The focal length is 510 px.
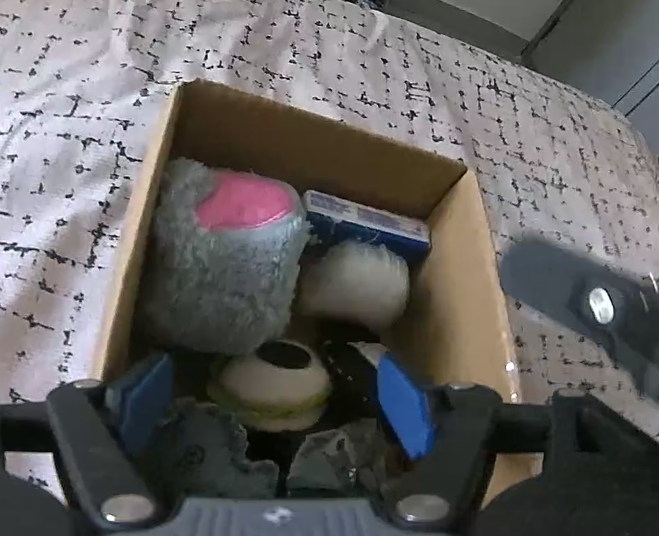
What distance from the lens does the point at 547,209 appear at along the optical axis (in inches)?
16.92

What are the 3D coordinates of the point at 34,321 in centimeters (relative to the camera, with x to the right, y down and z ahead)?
(-14.5, 2.8, 21.9)

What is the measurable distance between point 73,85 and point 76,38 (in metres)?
0.05

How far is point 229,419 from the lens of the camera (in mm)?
197

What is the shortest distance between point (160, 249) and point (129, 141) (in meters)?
0.15

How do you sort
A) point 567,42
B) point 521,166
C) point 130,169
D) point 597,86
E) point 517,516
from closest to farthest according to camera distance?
1. point 517,516
2. point 130,169
3. point 521,166
4. point 597,86
5. point 567,42

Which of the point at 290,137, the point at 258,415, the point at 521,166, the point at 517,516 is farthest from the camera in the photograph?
the point at 521,166

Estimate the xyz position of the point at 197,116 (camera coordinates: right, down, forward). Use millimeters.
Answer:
(-59, -69, 216)

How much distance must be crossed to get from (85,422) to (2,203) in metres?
0.22

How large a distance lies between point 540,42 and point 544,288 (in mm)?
1737

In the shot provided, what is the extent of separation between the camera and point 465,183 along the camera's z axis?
0.824ft

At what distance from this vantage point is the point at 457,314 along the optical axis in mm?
235

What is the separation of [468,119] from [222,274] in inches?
13.55

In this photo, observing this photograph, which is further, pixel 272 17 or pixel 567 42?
pixel 567 42

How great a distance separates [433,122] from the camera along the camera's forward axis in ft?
1.37

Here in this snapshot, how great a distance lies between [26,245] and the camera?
23.4 centimetres

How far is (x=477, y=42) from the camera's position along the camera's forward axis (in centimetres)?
146.9

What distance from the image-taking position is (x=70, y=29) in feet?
1.03

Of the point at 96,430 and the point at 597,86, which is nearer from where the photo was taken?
the point at 96,430

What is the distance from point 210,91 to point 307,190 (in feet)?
0.23

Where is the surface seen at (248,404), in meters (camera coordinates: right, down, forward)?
(-0.033, 0.058, 0.204)

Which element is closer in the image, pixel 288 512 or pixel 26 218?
pixel 288 512

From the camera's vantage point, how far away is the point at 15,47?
0.29 m
